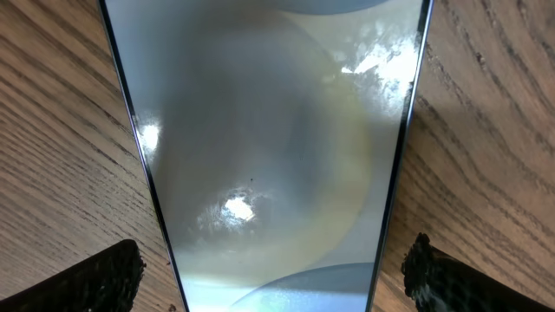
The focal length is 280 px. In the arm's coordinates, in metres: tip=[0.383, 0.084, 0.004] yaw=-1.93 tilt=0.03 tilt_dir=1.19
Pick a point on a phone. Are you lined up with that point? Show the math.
Phone: pixel (269, 82)
Where the gripper would land: (275, 251)
Error right in the picture ≈ -0.002 m
Error up in the picture ≈ 0.057 m
Picture right, in the arm's axes = (cos(yaw), sin(yaw)) = (cos(-1.93), sin(-1.93)) = (-0.352, -0.936)
Picture up, in the arm's axes = (-sin(yaw), cos(yaw)) = (0.936, -0.352)
Move = error right * picture right + error up * picture up = -0.002 * (-0.352, -0.936) + 0.057 * (0.936, -0.352) = (0.054, -0.018) m
New position = tip + move = (0.383, 0.084) + (0.054, -0.018) = (0.437, 0.066) m
Length of the move = sqrt(0.054^2 + (-0.018)^2) = 0.057 m
Lined up (within 0.02 m)? 0.057 >= 0.02, so no
